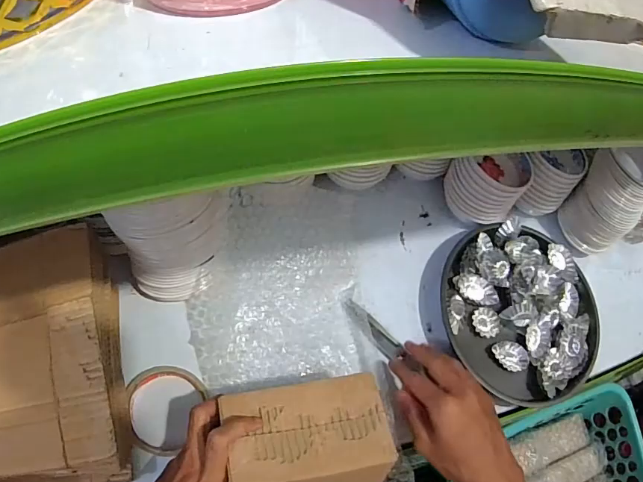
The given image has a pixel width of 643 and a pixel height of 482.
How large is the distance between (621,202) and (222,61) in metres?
0.523

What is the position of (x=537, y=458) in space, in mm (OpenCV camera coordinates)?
(334, 308, 569)

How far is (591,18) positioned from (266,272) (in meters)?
0.366

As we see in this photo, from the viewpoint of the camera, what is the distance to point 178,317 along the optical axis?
0.459m

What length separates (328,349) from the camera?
449 millimetres

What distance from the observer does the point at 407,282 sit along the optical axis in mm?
508

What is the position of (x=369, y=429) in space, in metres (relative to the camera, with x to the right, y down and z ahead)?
(0.041, 0.145, 0.334)

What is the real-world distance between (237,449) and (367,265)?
0.259 metres

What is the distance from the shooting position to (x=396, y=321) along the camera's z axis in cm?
47.9

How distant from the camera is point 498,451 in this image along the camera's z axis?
35.1cm

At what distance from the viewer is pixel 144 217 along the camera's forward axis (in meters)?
0.367

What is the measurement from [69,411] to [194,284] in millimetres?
187

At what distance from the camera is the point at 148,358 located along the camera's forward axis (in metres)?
0.424

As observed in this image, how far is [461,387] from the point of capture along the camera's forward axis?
0.382 m

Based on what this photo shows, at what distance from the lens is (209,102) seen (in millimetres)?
121

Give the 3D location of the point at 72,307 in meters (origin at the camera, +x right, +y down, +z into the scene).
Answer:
(-0.190, 0.049, 0.312)
